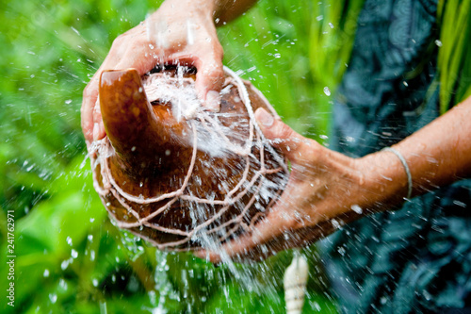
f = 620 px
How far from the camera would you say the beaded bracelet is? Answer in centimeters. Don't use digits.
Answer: Fifty-three centimetres.
